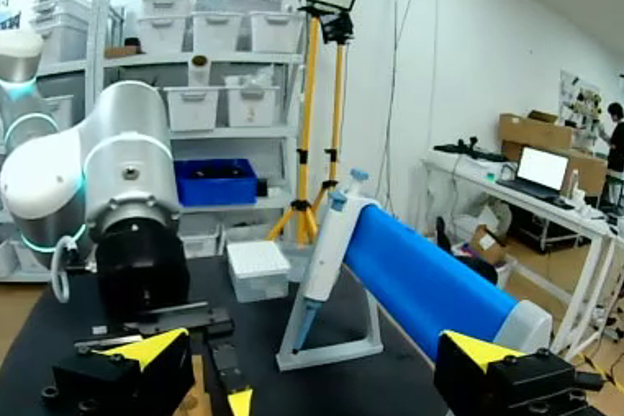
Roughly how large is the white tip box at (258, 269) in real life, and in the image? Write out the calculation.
Actual size ≈ 11.0 cm
Edges: (230, 274), (288, 265)
Size in pixels = sqrt((288 - 230)^2 + (274 - 265)^2) = 59 px
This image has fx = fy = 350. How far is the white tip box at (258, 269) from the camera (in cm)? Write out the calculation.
Depth = focal length * actual size / size in pixels = 350 * 11.0 / 59 = 65.3 cm
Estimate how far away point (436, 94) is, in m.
2.687
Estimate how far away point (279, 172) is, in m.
2.490
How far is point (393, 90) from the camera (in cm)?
255.4
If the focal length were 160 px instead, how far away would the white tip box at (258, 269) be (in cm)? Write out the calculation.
Depth = focal length * actual size / size in pixels = 160 * 11.0 / 59 = 29.8 cm
